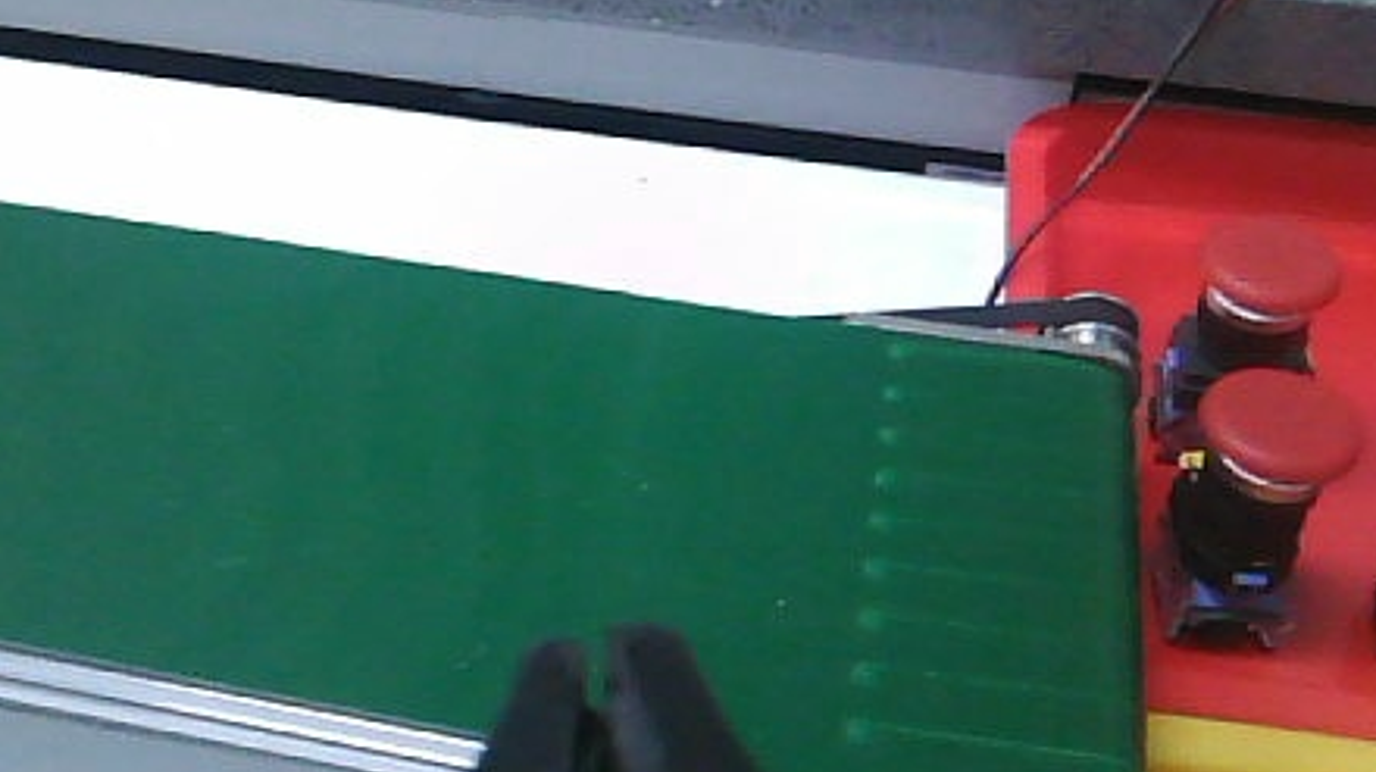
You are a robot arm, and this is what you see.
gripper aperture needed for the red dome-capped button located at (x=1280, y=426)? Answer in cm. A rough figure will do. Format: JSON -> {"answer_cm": 4}
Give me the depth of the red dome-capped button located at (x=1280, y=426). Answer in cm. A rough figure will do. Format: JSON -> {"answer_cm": 38}
